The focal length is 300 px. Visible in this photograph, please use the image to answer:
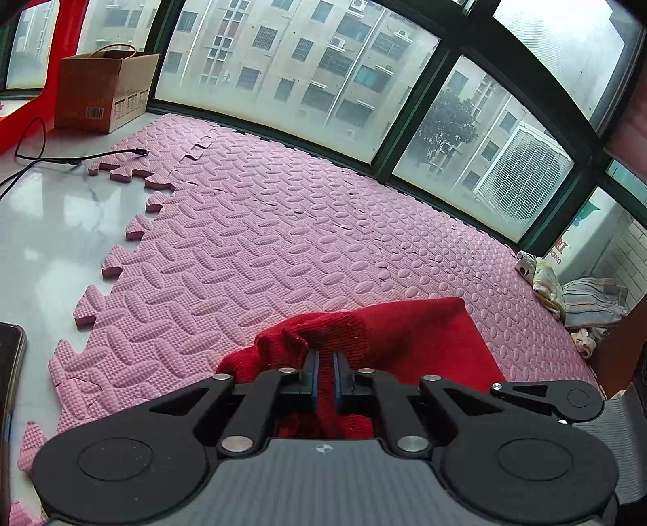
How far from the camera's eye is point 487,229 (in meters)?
0.82

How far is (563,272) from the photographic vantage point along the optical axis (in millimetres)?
934

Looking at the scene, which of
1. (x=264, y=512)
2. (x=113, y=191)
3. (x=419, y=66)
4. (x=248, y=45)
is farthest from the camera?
(x=419, y=66)

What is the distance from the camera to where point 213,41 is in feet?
1.49

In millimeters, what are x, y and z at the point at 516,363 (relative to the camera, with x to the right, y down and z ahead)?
(275, 114, 360)

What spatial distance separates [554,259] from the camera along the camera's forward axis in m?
0.98

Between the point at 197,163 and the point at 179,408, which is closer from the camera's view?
the point at 179,408

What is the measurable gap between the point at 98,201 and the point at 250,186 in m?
0.21

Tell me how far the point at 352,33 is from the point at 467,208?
58.2cm

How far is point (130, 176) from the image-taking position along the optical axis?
309mm

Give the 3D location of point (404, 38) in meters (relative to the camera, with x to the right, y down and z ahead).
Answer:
(0.174, -0.539, 0.477)

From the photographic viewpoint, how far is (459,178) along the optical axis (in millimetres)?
734

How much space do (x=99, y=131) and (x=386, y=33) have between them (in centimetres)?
60.6

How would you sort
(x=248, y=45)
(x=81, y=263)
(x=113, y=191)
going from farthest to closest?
(x=248, y=45)
(x=113, y=191)
(x=81, y=263)

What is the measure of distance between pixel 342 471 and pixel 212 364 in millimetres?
164

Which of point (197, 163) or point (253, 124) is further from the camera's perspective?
point (253, 124)

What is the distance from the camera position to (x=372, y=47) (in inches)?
19.47

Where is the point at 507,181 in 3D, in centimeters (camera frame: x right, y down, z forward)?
(54.2, -30.9, 73.9)

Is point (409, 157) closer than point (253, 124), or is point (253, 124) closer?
point (253, 124)

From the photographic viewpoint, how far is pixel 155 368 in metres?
0.17

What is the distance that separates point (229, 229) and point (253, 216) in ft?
0.15

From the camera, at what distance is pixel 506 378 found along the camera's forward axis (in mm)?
326

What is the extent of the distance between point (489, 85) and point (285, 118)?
0.52 meters
